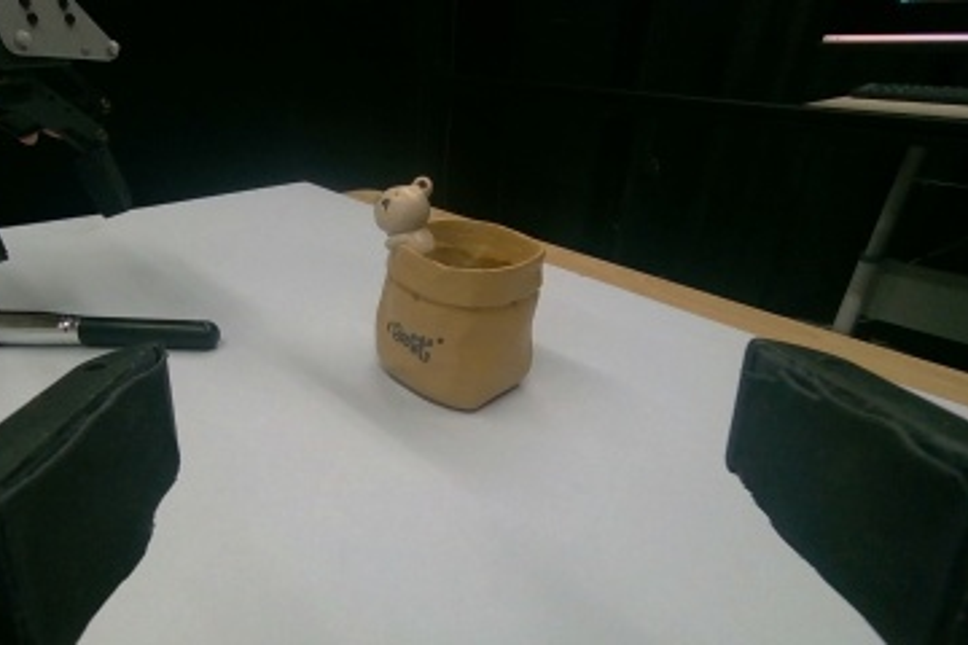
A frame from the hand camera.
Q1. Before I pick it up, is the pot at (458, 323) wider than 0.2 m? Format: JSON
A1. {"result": false}

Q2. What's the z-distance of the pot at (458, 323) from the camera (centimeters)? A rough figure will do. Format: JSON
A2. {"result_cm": 27}

